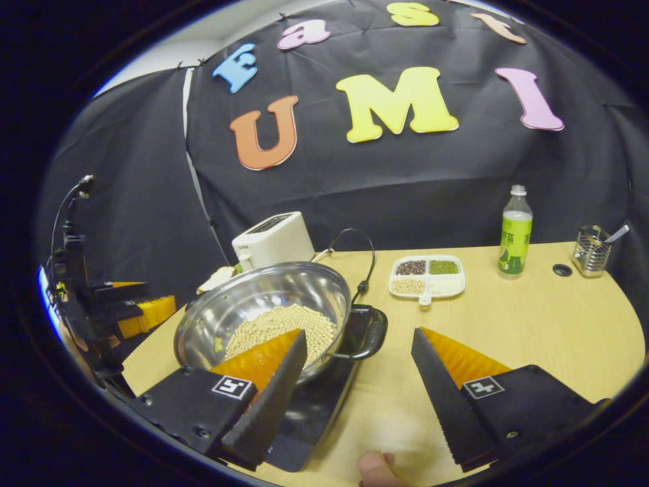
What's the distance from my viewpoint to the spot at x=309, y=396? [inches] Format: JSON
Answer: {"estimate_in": 7.7}
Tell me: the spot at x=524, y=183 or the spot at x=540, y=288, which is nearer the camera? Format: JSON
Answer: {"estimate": "spot at x=540, y=288"}
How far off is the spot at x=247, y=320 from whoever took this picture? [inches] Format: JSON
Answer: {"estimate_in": 13.1}
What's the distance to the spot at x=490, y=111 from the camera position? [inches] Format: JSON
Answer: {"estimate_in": 15.4}
